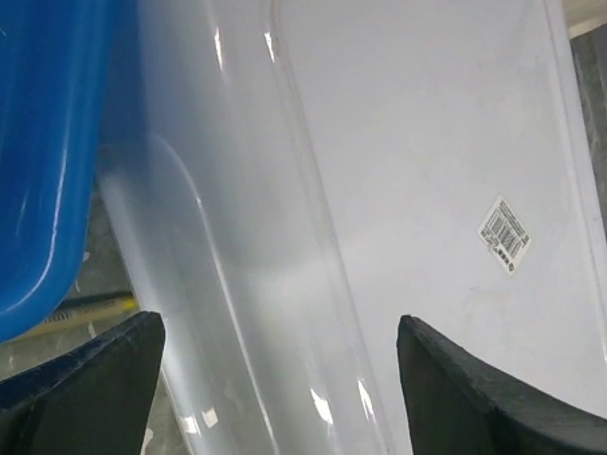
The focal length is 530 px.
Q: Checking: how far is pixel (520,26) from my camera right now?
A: I'd estimate 31.9cm.
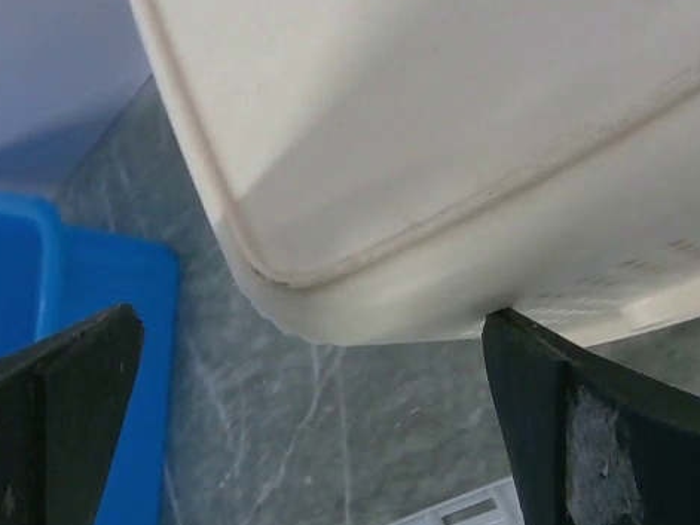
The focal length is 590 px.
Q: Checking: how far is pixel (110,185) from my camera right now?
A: I'd estimate 56.7cm.
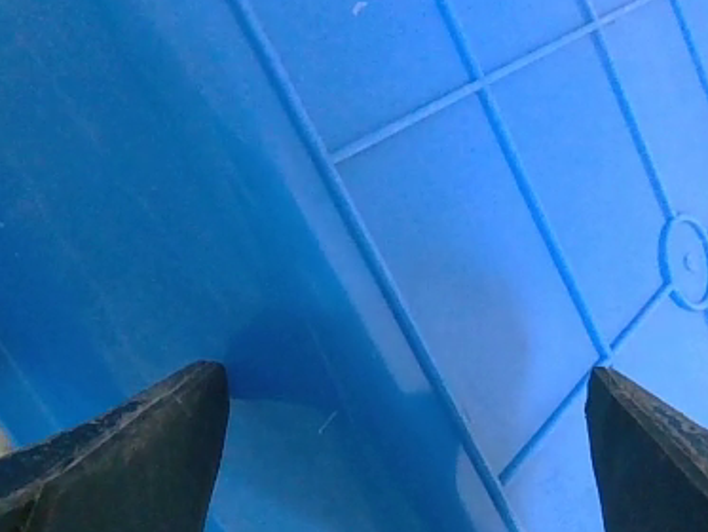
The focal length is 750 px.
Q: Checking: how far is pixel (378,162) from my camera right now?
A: I'd estimate 15.0cm.
